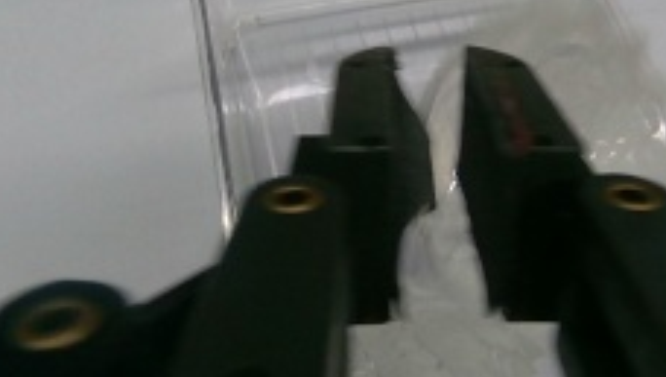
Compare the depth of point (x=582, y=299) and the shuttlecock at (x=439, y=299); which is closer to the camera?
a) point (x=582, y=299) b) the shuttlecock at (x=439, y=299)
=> a) point (x=582, y=299)
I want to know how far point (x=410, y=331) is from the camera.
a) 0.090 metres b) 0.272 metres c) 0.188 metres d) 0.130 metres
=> c) 0.188 metres
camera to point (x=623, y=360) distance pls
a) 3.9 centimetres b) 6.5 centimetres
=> b) 6.5 centimetres
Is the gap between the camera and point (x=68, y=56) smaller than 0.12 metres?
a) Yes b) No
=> b) No
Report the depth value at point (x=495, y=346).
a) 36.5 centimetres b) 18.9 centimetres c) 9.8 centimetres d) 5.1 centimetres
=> b) 18.9 centimetres
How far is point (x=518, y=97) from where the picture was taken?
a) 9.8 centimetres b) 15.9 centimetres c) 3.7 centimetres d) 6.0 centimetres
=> a) 9.8 centimetres
